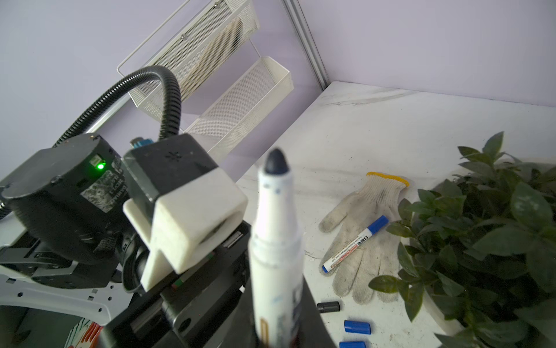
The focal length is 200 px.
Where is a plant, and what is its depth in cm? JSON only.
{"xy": [479, 227], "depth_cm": 13.6}
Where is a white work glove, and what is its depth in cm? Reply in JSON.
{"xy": [373, 260], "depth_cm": 31.7}
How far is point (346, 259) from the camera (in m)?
0.341
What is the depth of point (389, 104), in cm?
49.1
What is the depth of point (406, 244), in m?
0.187
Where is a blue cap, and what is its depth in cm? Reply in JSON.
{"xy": [352, 326], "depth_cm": 28.0}
